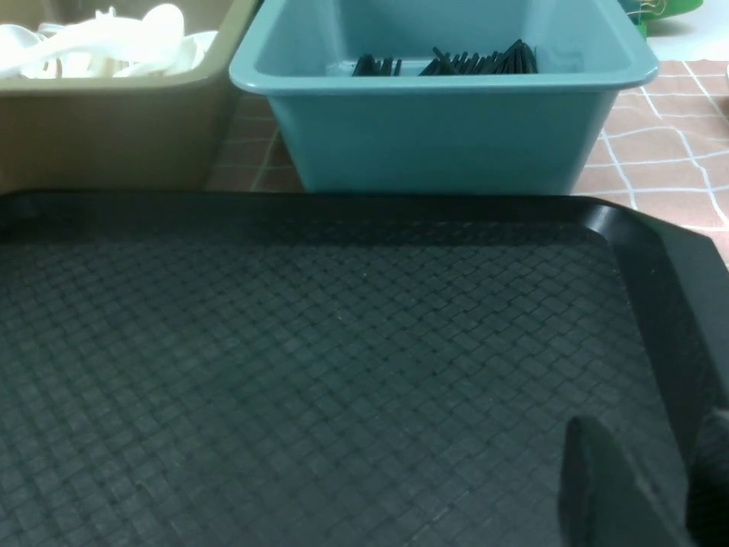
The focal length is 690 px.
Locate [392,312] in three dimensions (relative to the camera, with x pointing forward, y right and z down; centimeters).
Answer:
(35.1, 1.5, 2.0)

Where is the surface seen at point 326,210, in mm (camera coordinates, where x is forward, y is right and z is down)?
(419, -23, -38)

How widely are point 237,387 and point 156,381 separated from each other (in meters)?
0.038

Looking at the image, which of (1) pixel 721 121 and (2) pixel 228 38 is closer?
(2) pixel 228 38

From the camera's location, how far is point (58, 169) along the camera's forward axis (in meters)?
0.428

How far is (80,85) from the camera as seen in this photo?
14.82 inches

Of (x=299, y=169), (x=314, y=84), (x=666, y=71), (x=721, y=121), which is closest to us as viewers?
(x=314, y=84)

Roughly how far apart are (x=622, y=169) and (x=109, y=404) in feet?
1.126

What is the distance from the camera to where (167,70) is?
50.0 cm

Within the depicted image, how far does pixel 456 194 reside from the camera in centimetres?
42.3

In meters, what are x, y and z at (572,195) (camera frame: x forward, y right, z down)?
(0.402, 0.123, -0.046)

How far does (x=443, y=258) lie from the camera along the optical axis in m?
0.385

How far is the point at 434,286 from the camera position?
0.365 meters

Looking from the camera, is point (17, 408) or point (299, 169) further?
point (299, 169)

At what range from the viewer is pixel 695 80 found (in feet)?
1.887

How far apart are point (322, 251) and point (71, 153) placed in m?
0.159

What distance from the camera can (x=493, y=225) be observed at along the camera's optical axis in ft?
1.340

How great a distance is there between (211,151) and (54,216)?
0.339 feet

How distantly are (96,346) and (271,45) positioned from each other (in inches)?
8.18

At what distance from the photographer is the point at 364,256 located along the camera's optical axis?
0.390m

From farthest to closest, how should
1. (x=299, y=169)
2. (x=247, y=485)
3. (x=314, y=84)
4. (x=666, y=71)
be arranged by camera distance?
1. (x=666, y=71)
2. (x=299, y=169)
3. (x=314, y=84)
4. (x=247, y=485)

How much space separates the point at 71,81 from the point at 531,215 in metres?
0.265

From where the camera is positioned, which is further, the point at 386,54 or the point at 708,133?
the point at 386,54
